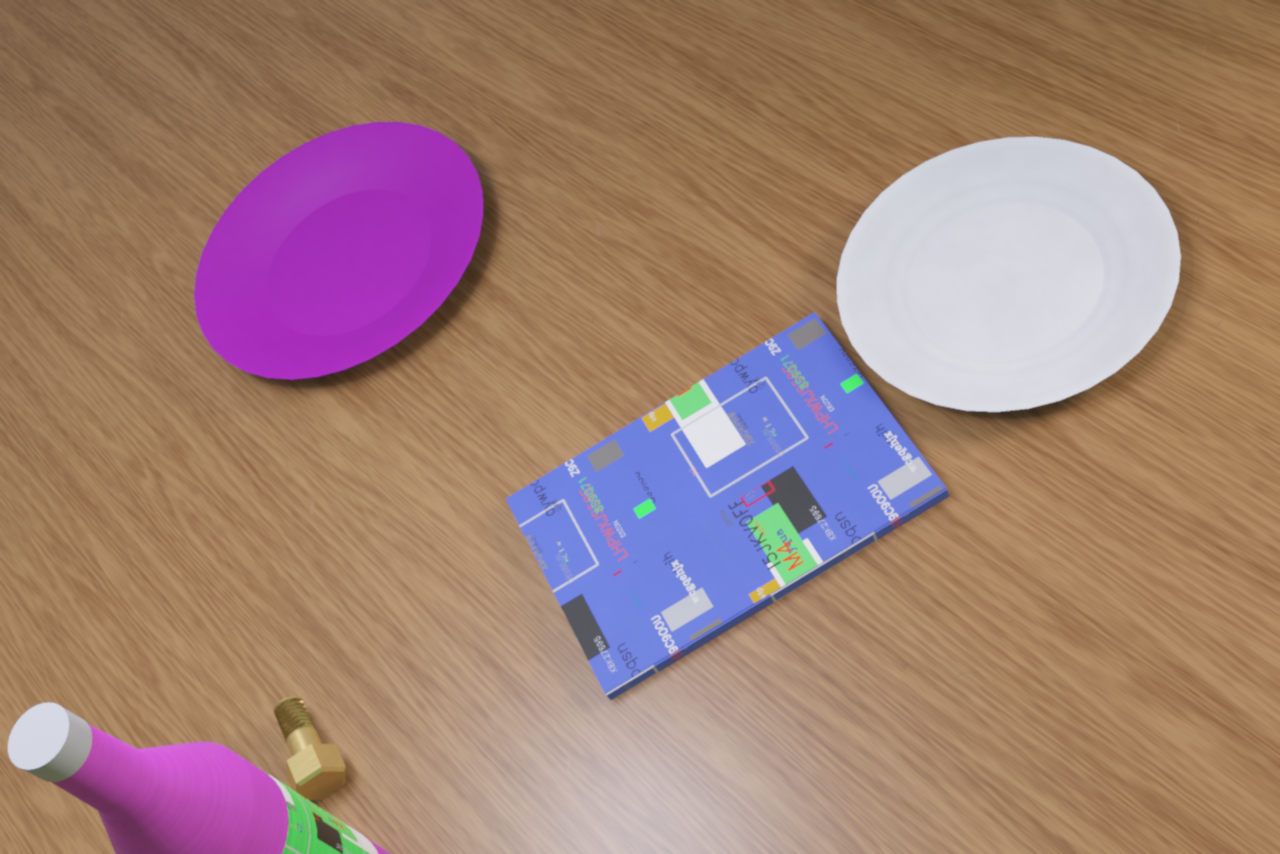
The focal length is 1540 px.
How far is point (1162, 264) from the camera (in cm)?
94.6
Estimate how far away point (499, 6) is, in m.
1.286
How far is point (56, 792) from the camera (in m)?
1.018
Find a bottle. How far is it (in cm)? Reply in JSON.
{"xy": [175, 793], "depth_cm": 71.9}
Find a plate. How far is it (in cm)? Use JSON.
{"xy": [1008, 274], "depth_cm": 99.0}
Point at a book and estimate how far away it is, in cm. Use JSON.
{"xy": [721, 503], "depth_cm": 96.2}
